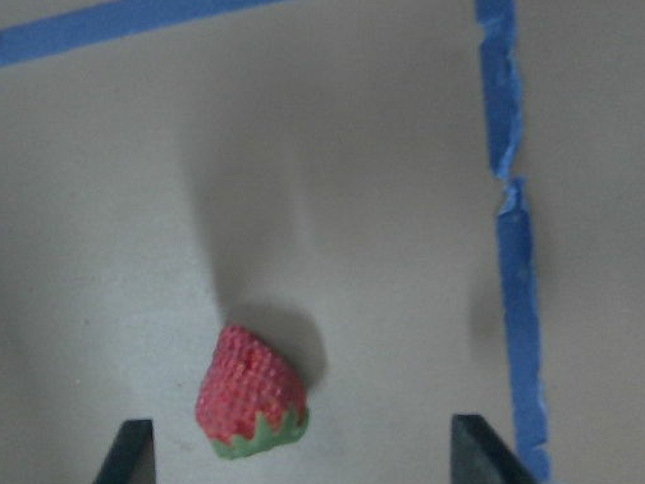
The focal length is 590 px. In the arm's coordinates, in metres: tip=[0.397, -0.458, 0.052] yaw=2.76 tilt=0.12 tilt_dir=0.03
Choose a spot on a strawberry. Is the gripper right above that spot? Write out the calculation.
Strawberry: pixel (251, 403)
Where the gripper would land: (306, 365)
Gap right in the picture ≈ -0.018 m
Gap up in the picture ≈ -0.006 m
Picture right, in the arm's axes = (cos(yaw), sin(yaw)) = (cos(2.76), sin(2.76)) = (-0.928, 0.372)
Picture up, in the arm's axes = (-sin(yaw), cos(yaw)) = (-0.372, -0.928)
Move = gap right * picture right + gap up * picture up = -0.018 * (-0.928, 0.372) + (-0.006) * (-0.372, -0.928) = (0.019, -0.001) m
Goal = tip + move = (0.397, -0.458) + (0.019, -0.001) = (0.416, -0.459) m
Length of the move = sqrt(0.019^2 + (-0.001)^2) = 0.019 m
Lined up (within 0.02 m)? 0.019 < 0.02, so yes
